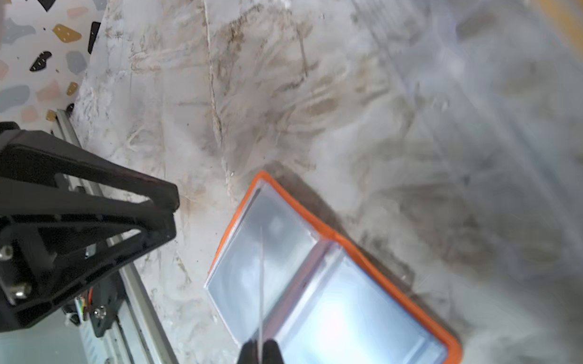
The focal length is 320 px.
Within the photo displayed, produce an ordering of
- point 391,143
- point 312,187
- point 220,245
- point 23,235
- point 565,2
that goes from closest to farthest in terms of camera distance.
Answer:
1. point 565,2
2. point 23,235
3. point 391,143
4. point 312,187
5. point 220,245

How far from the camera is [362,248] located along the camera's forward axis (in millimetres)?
186

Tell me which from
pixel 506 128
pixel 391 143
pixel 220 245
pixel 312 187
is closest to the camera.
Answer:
pixel 506 128

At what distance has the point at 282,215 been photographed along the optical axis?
0.652 ft

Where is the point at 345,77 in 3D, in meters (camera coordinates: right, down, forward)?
(0.033, -0.062, 0.203)

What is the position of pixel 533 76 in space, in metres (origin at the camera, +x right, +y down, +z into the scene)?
(0.104, -0.043, 0.149)

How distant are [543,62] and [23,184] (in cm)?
22.6

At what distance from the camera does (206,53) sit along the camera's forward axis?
29.3 centimetres

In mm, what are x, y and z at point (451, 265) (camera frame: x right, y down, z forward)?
(75, 37, 160)

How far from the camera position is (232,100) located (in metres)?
0.264

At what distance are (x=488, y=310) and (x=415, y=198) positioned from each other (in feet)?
0.180

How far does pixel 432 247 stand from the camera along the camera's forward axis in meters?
0.165

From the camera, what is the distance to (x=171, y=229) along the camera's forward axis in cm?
14.9

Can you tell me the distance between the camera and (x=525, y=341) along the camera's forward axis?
0.465 ft

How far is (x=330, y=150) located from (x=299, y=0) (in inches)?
4.36

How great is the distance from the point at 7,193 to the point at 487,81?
0.701 ft

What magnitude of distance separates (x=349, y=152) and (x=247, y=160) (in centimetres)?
8.6

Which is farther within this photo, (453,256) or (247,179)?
(247,179)

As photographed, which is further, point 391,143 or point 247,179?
point 247,179

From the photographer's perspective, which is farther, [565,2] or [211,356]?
[211,356]

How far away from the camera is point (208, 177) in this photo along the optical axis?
0.892 ft

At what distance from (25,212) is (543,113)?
0.214 meters

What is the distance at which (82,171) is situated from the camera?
147 millimetres
